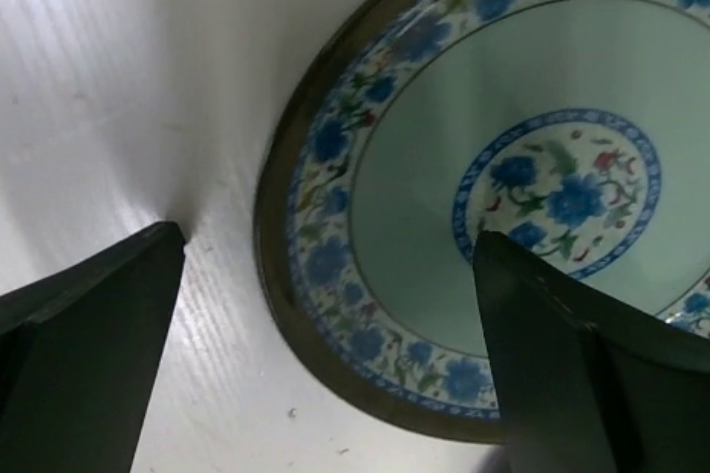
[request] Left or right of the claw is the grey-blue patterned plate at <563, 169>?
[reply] right
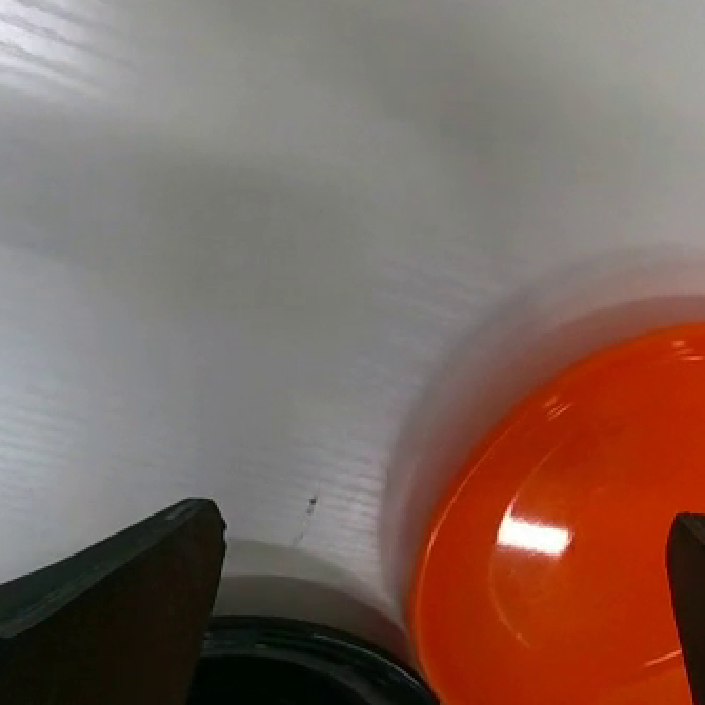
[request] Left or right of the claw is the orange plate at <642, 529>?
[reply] right
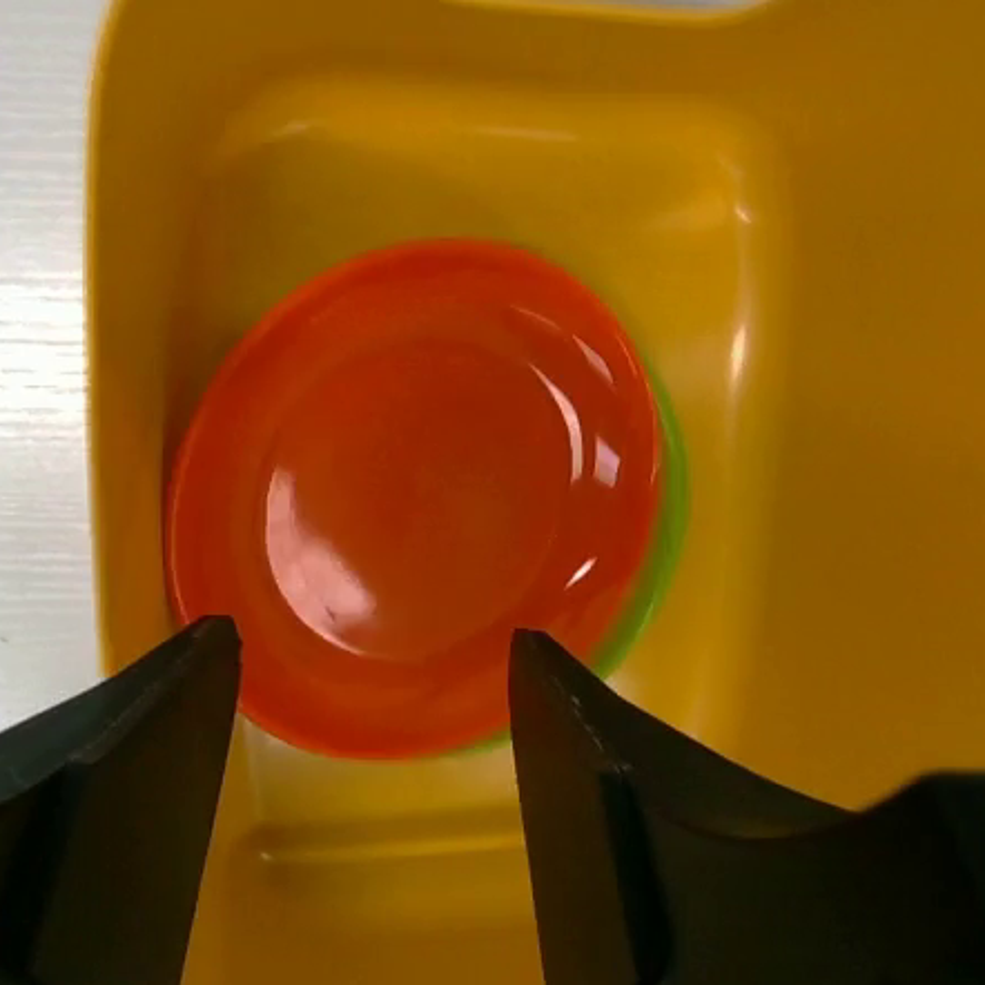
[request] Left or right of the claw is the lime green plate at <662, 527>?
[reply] right
